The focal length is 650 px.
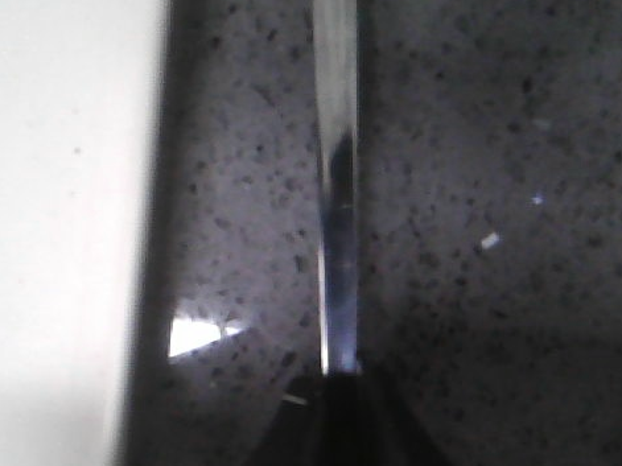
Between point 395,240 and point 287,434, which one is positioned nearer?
point 287,434

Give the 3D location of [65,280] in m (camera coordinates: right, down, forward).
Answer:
(-0.046, 0.009, 0.125)

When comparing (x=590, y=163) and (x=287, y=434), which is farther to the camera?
(x=590, y=163)

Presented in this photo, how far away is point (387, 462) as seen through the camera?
0.083m

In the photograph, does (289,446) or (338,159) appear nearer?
(289,446)

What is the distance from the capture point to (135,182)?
12.2 centimetres

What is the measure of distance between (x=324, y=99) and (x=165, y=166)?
0.107 feet

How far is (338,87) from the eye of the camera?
12.3 cm

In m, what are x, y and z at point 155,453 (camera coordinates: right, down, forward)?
(-0.030, 0.043, 0.127)

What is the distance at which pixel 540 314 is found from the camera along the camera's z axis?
12.4cm

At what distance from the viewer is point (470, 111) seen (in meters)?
0.123

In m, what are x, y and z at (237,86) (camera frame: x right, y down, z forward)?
(-0.014, -0.028, 0.124)

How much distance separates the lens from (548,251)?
124mm

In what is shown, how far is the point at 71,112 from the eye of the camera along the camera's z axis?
123mm

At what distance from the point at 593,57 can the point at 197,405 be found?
0.329ft

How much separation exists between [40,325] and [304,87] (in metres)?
0.067

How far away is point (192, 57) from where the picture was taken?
0.123 meters

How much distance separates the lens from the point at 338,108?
0.403 feet

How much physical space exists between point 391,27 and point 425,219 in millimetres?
37

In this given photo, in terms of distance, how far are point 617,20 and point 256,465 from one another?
0.102m

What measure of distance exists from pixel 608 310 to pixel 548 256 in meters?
0.016
